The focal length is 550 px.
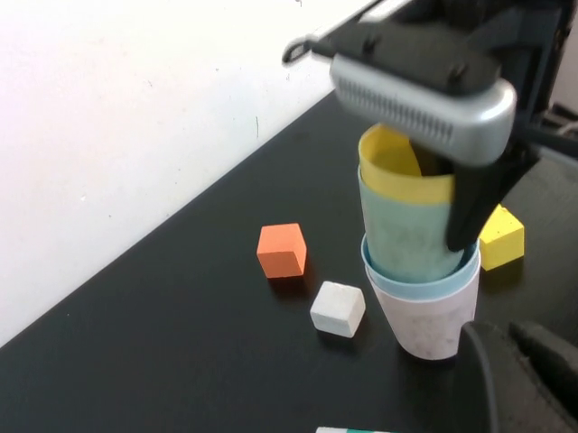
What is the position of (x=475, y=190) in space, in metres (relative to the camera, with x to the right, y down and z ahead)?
(0.085, -0.014, 0.255)

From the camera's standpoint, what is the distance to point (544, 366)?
94 millimetres

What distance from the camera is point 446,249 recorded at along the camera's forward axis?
308 mm

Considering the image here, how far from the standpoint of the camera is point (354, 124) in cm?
69.6

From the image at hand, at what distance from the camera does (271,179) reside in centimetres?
65.4

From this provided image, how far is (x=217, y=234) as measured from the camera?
602 mm

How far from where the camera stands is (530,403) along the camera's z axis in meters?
0.082

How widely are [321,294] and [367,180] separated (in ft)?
0.618

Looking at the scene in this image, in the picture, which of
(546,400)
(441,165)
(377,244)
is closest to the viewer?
(546,400)

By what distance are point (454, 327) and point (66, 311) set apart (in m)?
0.395

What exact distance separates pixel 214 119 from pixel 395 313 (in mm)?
374

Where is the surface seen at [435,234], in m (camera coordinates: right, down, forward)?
(0.077, 0.007, 0.294)

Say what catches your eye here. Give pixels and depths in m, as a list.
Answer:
- nested green cup [408,239]: 0.302 m
- blue cup [417,278]: 0.334 m

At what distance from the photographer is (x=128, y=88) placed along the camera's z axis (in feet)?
1.861

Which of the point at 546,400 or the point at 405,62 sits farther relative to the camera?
the point at 405,62

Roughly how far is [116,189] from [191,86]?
143 mm

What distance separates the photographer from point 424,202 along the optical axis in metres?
0.275

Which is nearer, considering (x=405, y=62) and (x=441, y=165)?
(x=405, y=62)
